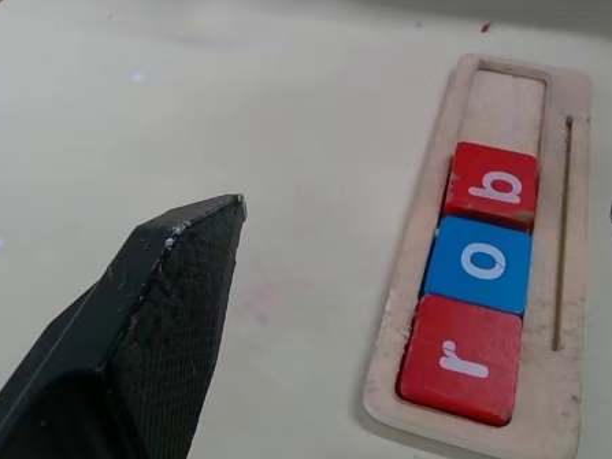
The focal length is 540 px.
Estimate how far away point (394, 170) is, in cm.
21.4
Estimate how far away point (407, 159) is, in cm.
21.8
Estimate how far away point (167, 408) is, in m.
0.069
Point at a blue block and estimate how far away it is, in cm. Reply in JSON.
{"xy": [479, 263], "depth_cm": 17.2}
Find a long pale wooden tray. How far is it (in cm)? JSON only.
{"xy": [504, 104], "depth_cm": 23.5}
